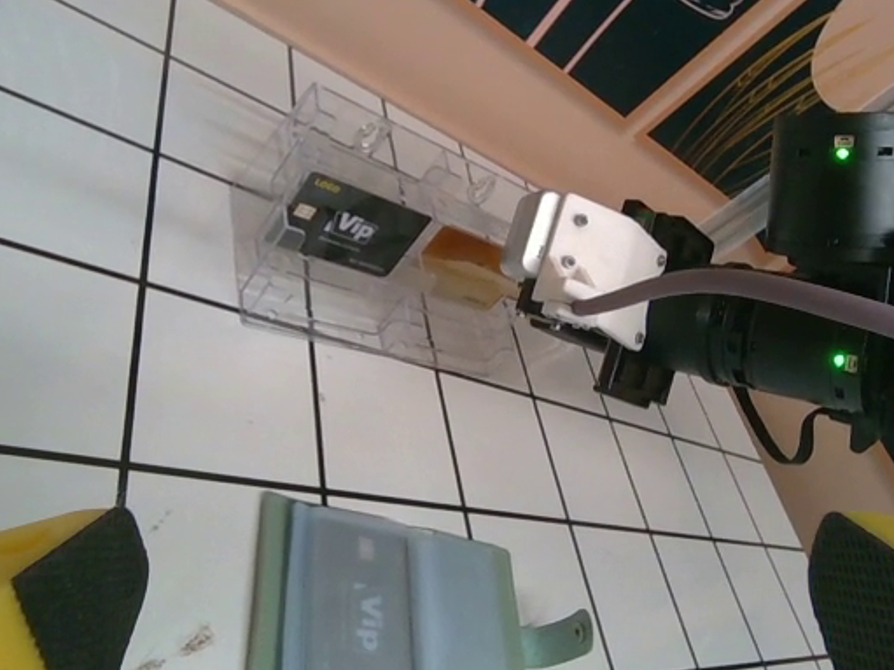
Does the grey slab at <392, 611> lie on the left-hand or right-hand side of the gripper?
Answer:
left
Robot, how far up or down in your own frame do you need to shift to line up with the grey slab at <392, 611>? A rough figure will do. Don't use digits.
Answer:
twenty-one centimetres down
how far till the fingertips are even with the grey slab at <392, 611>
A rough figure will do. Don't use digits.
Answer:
sixteen centimetres
